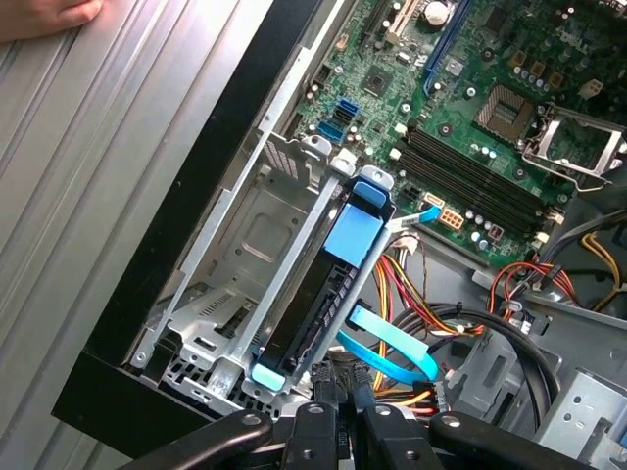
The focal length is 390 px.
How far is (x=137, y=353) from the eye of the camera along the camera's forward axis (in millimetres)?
183

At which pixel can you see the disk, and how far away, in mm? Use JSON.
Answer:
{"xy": [318, 304], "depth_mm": 199}

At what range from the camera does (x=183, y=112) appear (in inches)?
13.76

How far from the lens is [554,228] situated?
34.5 cm

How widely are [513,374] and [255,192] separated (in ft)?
0.934

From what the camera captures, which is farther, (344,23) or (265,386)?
(344,23)

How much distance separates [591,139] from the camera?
33.6 cm

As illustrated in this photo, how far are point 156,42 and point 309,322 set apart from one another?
0.302 metres

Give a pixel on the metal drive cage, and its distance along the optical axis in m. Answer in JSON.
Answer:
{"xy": [245, 235], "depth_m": 0.349}

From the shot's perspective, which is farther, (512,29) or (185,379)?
(512,29)

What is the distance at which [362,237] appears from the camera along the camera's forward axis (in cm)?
19.4

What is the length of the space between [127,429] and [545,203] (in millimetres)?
344

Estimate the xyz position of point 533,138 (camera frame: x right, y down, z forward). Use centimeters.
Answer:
(19.0, -8.8, 33.2)

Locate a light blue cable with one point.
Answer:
[392, 343]

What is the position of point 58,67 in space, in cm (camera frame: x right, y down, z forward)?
(-23.0, -15.6, 34.6)

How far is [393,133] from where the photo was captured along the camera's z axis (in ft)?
1.099

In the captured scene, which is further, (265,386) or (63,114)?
(63,114)

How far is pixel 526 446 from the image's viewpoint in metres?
0.097

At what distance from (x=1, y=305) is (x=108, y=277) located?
0.101 metres

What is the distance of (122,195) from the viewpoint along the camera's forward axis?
1.150 ft
